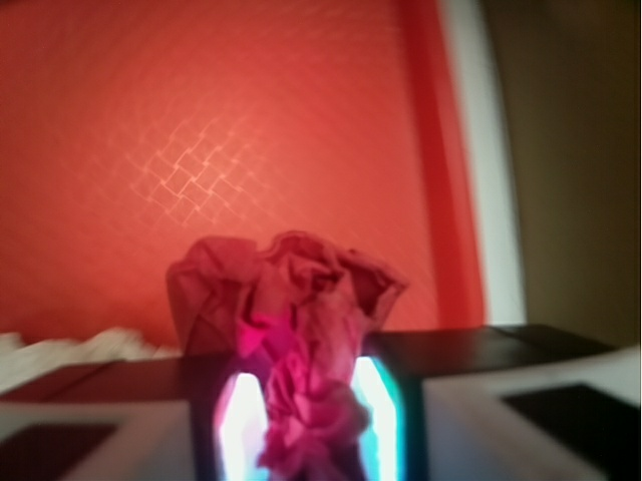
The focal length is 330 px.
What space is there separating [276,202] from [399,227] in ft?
0.216

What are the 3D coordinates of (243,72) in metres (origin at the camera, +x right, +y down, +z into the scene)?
(-0.028, -0.077, 0.145)

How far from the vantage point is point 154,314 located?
0.456ft

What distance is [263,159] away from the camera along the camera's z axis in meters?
0.150

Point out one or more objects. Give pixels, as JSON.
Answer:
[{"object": "red paper", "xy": [292, 332]}]

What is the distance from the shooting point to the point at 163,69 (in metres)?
0.135

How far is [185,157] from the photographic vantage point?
0.459ft

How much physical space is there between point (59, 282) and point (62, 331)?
0.020 meters

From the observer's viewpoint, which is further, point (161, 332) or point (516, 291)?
point (516, 291)

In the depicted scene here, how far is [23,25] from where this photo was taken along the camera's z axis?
11.6cm

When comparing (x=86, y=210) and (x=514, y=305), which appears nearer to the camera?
(x=86, y=210)

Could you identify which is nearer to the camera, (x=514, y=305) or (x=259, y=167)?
(x=259, y=167)

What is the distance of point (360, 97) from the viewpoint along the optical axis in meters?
0.162

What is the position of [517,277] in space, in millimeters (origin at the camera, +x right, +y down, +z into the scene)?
(134, 20, 202)

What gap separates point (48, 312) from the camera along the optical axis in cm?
12.6

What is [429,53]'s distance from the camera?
0.154 metres

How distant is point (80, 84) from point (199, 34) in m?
0.054

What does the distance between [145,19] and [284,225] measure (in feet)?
0.349
